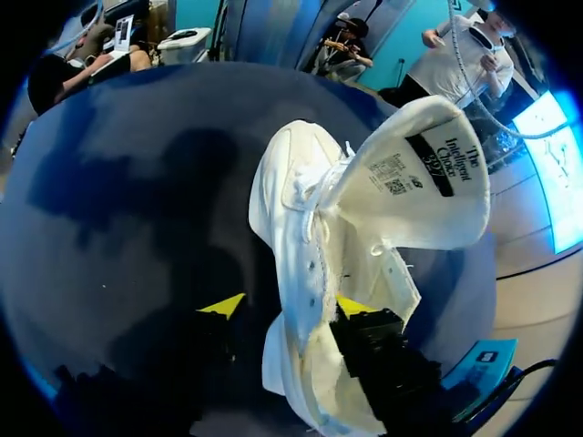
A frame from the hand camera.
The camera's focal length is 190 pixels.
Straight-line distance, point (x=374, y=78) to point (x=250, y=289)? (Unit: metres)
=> 2.627 m
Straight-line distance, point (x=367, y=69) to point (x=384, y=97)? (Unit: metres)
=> 0.415 m
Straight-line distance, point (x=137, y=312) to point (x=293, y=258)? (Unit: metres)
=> 0.172 m
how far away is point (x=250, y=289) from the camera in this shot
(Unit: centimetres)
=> 17.1 cm
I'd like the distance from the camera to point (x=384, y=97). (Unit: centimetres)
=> 177.3 cm
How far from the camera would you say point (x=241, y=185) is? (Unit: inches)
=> 7.8 in
